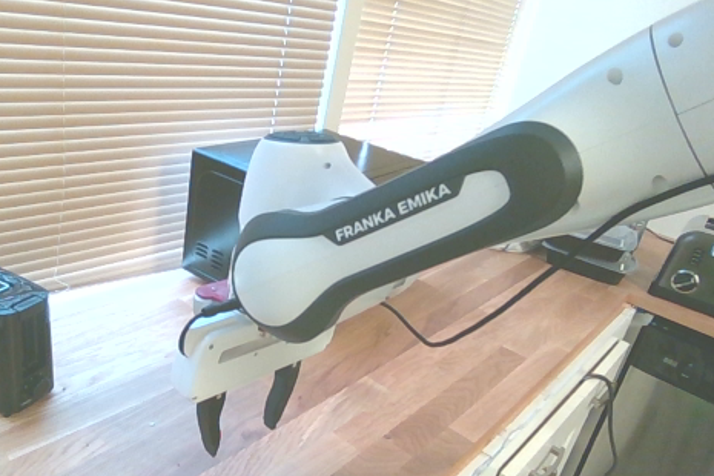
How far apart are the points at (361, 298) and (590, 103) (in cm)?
20.0
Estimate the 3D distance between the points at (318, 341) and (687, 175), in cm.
41.7
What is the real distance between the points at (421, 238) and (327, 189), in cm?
16.0
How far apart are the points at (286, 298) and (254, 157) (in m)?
0.169
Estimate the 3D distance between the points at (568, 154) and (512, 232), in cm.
5.1
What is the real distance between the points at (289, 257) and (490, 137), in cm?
15.1
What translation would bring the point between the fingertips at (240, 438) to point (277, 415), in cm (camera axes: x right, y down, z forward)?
4.1, -2.3, 1.1
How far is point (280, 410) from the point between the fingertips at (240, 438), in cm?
5.4
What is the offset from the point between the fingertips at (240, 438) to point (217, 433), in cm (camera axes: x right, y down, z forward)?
-2.0, -2.0, -5.5
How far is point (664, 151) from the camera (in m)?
0.324
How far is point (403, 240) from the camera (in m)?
0.380
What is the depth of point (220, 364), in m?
0.579
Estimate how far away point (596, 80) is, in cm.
34.2
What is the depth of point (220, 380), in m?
0.589
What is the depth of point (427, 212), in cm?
36.9
